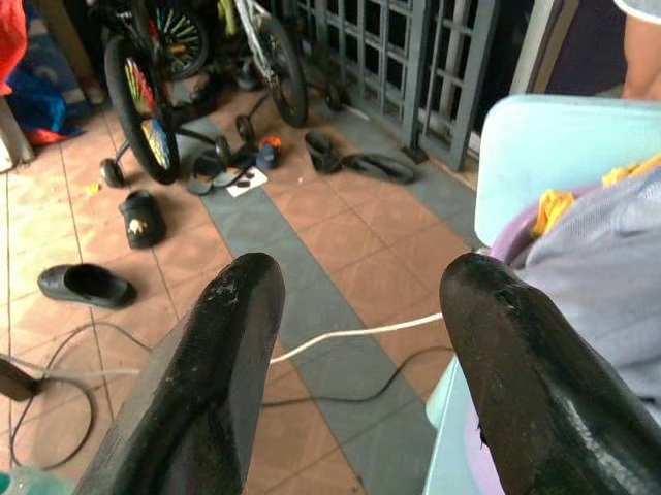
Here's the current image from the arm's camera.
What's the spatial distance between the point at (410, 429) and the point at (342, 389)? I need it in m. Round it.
0.15
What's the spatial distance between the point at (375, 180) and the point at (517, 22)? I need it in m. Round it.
0.53
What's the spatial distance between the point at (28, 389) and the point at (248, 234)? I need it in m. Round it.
0.60
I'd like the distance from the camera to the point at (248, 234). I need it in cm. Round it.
115
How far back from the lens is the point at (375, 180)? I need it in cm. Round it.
124
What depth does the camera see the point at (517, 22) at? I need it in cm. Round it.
102
